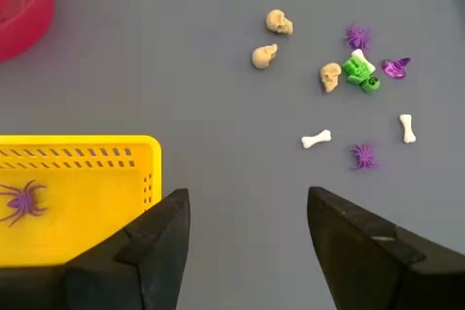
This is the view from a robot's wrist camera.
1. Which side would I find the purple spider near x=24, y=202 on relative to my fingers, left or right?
left
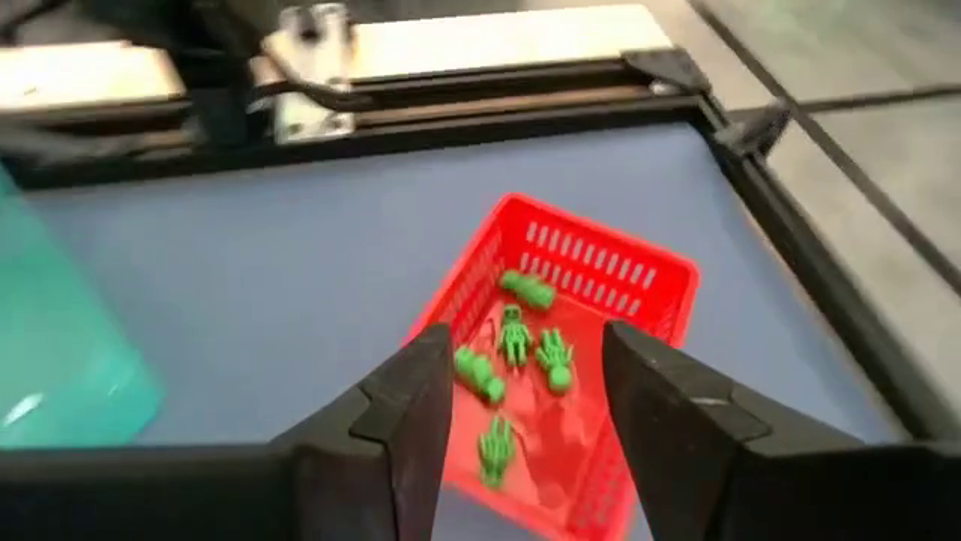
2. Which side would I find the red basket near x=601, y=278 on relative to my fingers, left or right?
right
